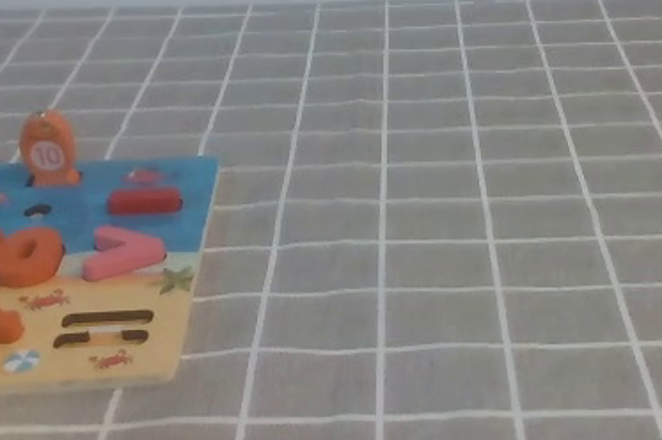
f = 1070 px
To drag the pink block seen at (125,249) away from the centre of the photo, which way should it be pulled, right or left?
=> left
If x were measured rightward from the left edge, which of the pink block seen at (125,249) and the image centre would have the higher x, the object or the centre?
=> the centre
